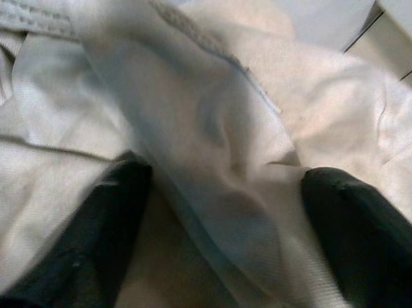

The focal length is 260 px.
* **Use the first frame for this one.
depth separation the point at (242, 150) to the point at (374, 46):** 0.14 meters
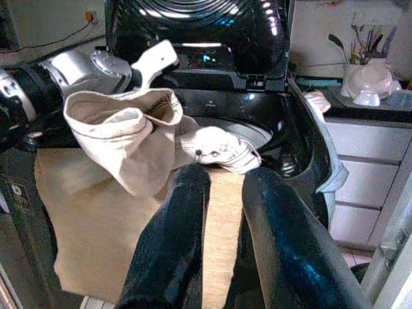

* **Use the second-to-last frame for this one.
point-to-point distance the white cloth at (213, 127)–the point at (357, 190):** 0.05 meters
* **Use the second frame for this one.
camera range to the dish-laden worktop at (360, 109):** 0.90 meters
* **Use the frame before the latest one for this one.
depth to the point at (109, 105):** 0.10 meters
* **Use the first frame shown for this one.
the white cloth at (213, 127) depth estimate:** 0.09 meters
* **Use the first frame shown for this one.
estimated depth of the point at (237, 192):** 0.08 meters
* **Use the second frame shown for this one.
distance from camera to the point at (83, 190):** 0.41 meters
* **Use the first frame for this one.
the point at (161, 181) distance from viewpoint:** 0.09 meters
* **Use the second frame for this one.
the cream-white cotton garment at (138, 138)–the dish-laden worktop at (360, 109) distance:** 0.90 meters
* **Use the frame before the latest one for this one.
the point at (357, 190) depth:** 0.07 meters
